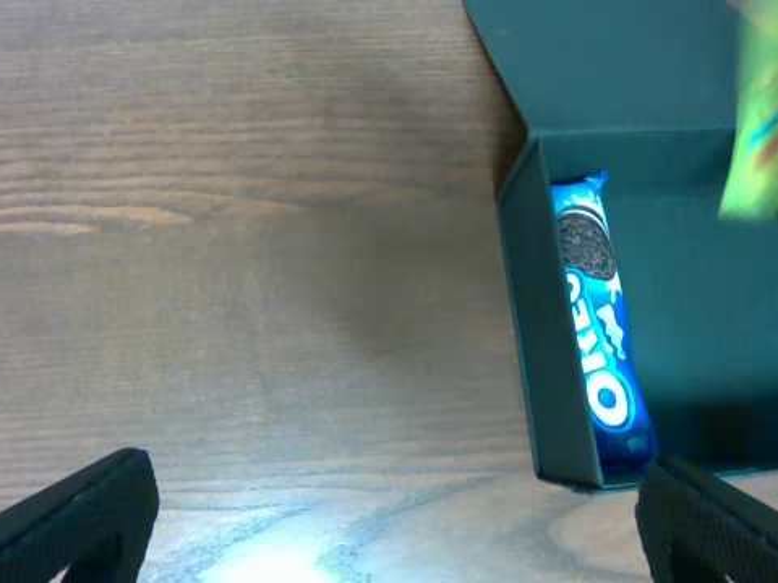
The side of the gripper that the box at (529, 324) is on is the right.
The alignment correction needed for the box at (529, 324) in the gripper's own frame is 3.2 inches right and 3.3 inches down.
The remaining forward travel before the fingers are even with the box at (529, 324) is 7.9 inches.
